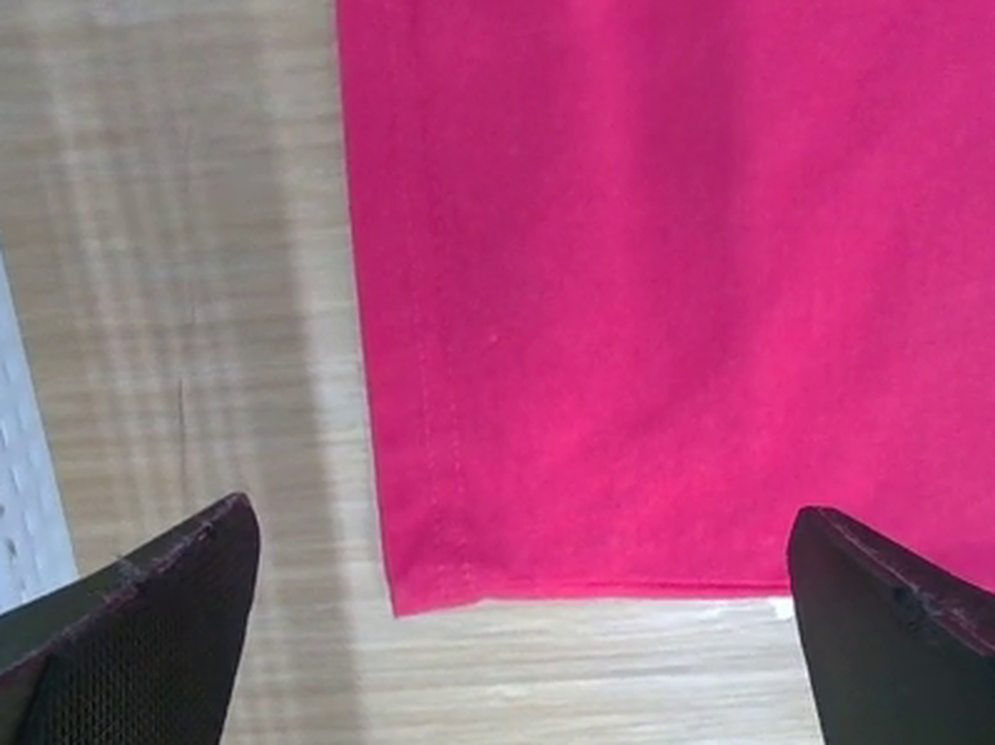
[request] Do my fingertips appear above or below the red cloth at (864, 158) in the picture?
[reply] The fingertips appear below the red cloth at (864, 158) in the picture.
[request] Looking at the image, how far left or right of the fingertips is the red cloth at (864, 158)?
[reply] Roughly 7.4 cm right for the red cloth.
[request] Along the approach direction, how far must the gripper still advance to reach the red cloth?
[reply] 10.1 cm more.
